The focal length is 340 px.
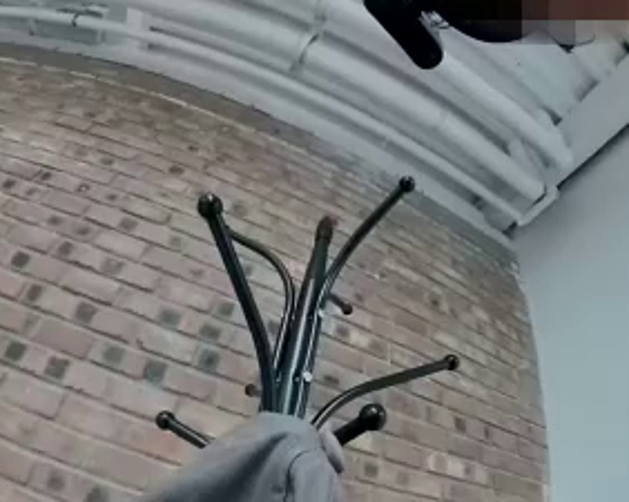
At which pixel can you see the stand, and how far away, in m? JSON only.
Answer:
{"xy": [291, 304], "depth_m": 0.432}

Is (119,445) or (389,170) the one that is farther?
(389,170)

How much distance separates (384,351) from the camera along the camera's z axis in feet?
2.545

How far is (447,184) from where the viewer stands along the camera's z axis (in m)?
1.419

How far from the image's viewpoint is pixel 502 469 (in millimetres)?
690

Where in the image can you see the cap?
(224, 494)

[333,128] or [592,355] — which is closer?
[592,355]

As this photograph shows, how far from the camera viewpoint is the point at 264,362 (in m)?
0.306

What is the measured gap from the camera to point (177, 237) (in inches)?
29.47

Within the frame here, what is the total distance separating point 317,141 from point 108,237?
2.749ft

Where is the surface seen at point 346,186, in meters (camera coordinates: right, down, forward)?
(0.107, -0.217, 1.168)

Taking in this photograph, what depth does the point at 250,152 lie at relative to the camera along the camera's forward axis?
1.075 meters

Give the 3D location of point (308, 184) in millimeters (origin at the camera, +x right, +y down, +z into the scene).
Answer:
(-17, -208, 1084)

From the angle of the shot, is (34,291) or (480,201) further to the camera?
(480,201)

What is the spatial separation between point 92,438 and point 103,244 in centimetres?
40.4

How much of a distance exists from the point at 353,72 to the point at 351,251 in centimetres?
86.5

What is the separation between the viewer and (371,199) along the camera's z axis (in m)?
1.178

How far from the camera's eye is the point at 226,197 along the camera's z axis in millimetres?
896

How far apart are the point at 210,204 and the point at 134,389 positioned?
0.408m
